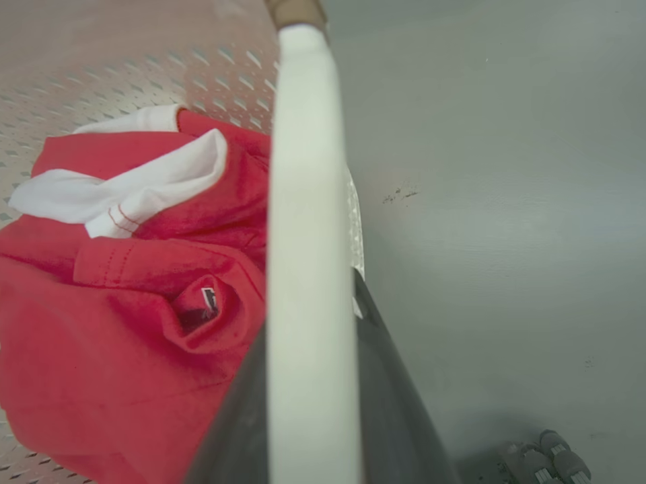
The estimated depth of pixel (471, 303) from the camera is 27.0 cm.
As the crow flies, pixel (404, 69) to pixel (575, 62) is 14.7 cm.
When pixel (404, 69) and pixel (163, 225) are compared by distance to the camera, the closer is pixel (163, 225).
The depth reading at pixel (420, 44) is 31.9 cm.
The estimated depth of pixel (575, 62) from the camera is 28.5 cm.
